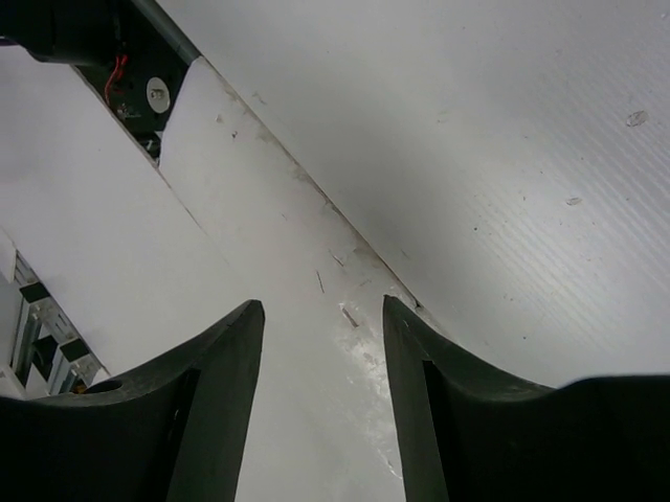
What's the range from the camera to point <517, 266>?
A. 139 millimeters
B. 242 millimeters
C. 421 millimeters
B
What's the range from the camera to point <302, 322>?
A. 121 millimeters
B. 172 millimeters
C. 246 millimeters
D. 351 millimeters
D
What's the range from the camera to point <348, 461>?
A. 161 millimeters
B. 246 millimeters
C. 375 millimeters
C
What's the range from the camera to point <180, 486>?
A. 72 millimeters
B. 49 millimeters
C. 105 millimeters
A
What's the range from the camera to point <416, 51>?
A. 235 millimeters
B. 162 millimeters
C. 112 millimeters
A
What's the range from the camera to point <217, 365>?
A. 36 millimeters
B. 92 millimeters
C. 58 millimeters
B
